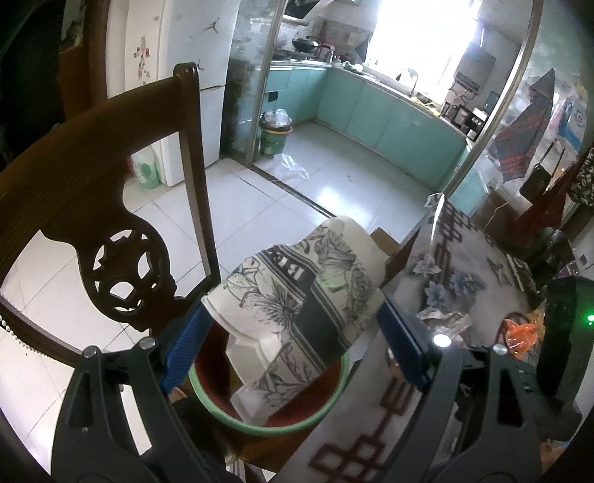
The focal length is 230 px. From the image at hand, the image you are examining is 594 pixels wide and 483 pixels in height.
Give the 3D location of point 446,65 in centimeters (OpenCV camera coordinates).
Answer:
(173.2, -193.4, 164.0)

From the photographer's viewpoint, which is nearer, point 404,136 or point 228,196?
point 228,196

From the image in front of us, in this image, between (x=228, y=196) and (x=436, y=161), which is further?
(x=436, y=161)

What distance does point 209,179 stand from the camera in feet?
4.866

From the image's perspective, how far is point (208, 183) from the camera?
4.785 ft

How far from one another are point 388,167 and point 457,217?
1.956 metres

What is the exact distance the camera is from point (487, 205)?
0.873 meters

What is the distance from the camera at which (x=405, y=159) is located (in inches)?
89.34

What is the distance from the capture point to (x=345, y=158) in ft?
6.983

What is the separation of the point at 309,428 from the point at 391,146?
261.8 centimetres

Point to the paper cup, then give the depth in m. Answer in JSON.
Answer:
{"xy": [297, 297], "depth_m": 0.097}

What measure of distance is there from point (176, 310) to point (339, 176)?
67.51 inches

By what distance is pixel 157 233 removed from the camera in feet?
1.057

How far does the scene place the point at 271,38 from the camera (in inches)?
38.36

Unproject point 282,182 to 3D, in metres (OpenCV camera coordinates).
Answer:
(-0.101, -0.369, 1.633)

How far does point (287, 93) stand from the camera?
178.9cm

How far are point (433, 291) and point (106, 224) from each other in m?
0.514

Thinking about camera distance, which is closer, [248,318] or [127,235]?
[248,318]
